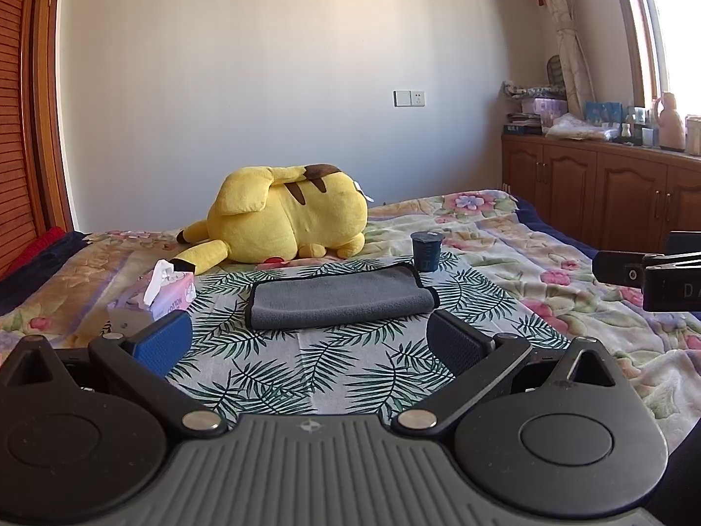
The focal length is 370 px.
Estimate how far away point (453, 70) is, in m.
1.769
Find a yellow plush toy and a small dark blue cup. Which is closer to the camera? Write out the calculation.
Yellow plush toy: pixel (266, 213), depth ≈ 81.6 cm
Small dark blue cup: pixel (427, 244), depth ≈ 66.6 cm
Compare the depths: 66.6 < 81.6
Closer: small dark blue cup
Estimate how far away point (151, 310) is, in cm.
47.1
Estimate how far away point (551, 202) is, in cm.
151.2
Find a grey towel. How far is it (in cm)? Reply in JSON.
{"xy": [388, 292], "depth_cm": 59.1}
